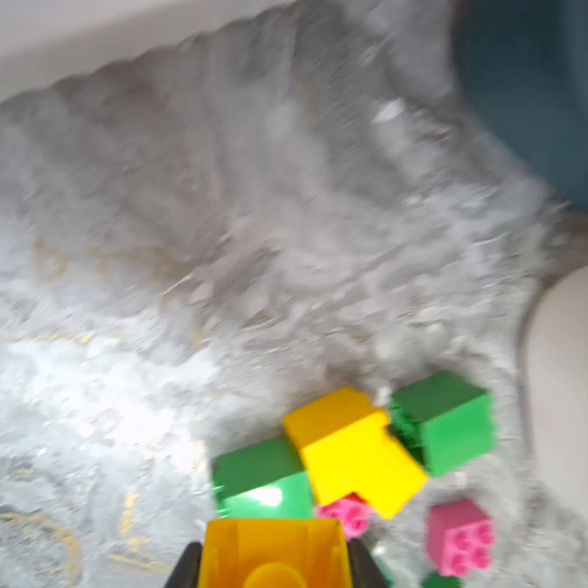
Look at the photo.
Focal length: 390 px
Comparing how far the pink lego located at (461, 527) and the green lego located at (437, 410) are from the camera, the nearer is the green lego.
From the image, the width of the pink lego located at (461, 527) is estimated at 0.039 metres.
